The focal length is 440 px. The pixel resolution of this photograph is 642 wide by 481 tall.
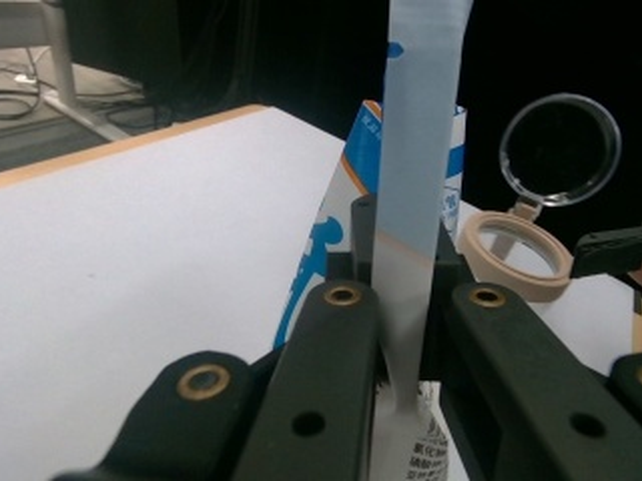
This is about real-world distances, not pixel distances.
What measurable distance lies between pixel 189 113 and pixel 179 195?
157.4 cm

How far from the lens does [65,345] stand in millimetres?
272

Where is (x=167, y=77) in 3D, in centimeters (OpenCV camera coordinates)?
(-60.8, -65.4, 178.5)

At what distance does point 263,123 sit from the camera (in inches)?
22.34

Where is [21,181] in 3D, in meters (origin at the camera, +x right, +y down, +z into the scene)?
(-0.250, -0.050, 0.384)

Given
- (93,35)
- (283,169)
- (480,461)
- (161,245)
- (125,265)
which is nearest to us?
(480,461)

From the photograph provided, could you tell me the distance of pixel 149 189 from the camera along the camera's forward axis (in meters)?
0.41

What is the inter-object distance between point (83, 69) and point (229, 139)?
1929 millimetres

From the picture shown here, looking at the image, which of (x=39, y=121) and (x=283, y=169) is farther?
(x=39, y=121)

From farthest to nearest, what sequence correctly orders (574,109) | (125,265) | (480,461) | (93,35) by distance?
(93,35)
(125,265)
(574,109)
(480,461)

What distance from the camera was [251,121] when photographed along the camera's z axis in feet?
1.85

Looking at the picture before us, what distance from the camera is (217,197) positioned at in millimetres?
419

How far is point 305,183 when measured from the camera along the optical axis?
47.1cm

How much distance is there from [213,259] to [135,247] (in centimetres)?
5.9

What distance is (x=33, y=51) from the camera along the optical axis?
71.92 inches

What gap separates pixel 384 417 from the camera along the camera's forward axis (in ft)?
0.28

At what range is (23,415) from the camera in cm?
23.6

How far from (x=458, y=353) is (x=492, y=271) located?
0.21m

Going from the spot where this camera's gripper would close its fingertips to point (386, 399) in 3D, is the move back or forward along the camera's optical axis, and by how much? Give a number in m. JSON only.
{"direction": "back", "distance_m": 0.026}

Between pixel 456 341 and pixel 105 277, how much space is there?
30.3 cm

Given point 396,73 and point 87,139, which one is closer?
point 396,73

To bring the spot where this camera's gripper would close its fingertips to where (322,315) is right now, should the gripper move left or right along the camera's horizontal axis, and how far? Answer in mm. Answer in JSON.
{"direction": "left", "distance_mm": 20}

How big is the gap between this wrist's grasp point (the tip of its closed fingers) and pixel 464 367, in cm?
4.1

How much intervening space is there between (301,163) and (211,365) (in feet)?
1.48

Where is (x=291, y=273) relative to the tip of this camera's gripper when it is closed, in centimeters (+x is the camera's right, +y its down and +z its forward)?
(-4.3, 2.1, 24.7)

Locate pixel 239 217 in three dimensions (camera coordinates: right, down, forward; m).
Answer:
(-0.073, -0.021, 0.403)

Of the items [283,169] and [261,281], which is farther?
[283,169]
